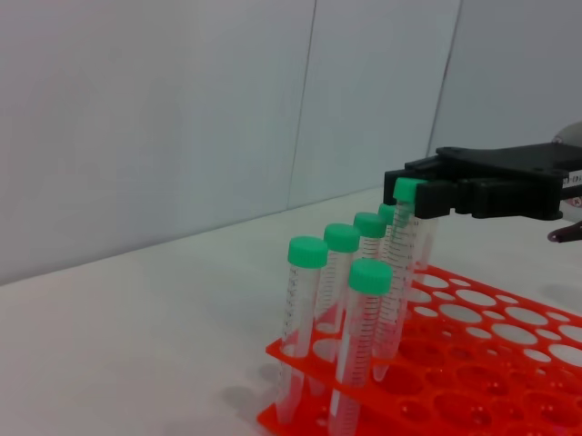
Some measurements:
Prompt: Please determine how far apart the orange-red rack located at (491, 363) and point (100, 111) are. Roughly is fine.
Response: Approx. 35 cm.

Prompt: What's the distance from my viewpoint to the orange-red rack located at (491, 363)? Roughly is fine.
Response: Approx. 33 cm.

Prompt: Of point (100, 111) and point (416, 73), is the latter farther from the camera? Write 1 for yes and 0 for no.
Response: 1

